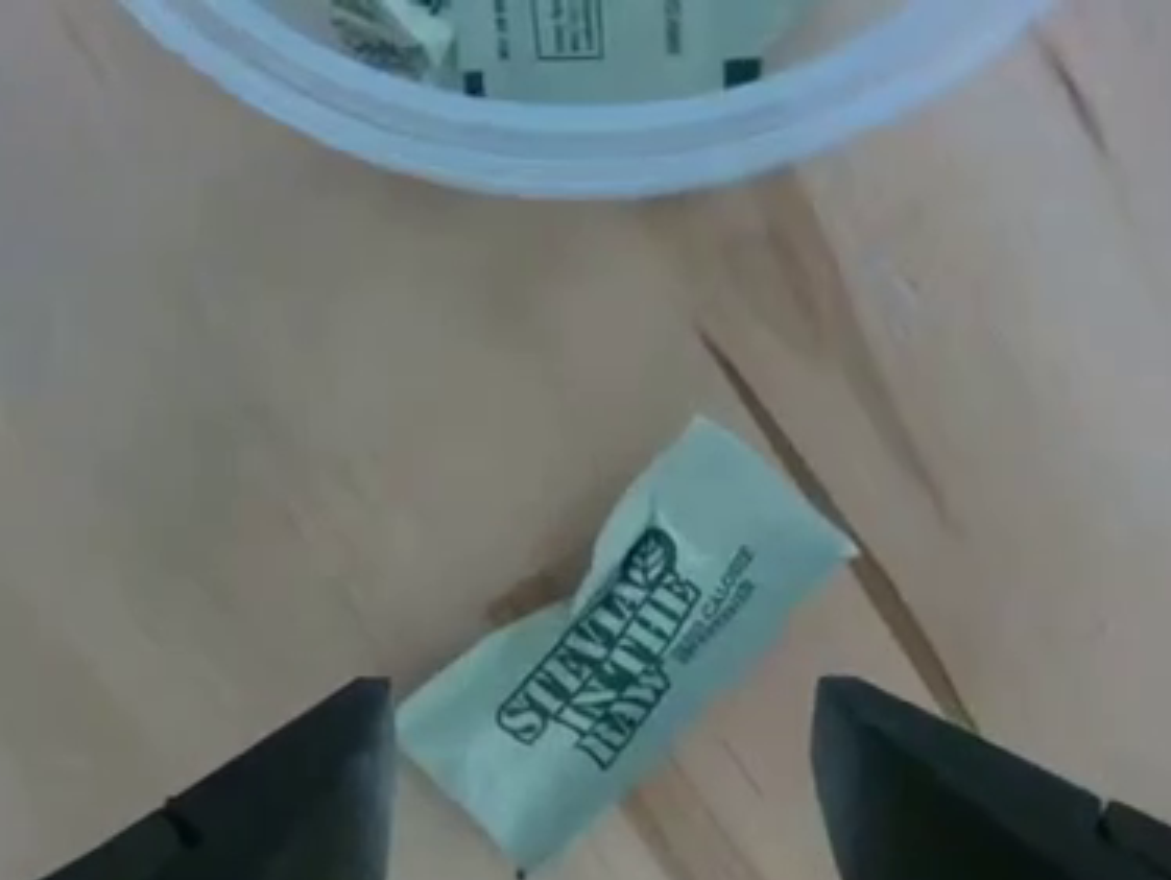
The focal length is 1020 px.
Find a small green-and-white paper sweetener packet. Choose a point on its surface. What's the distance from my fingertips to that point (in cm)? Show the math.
Where the fingertips would meet: at (632, 734), depth ≈ 10.9 cm
Small green-and-white paper sweetener packet: at (562, 706), depth ≈ 13.4 cm
Ahead = object depth - fingertip depth = 13.4 - 10.9 = 2.5 cm
Right of the fingertips ≈ -0.7 cm
Down from the fingertips ≈ 0.1 cm
Total distance = sqrt(ahead^2 + right^2 + down^2) = sqrt(2.5^2 + (-0.7)^2 + 0.1^2) = 2.6 cm
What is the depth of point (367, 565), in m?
0.137
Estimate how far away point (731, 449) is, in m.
0.129
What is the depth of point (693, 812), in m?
0.139
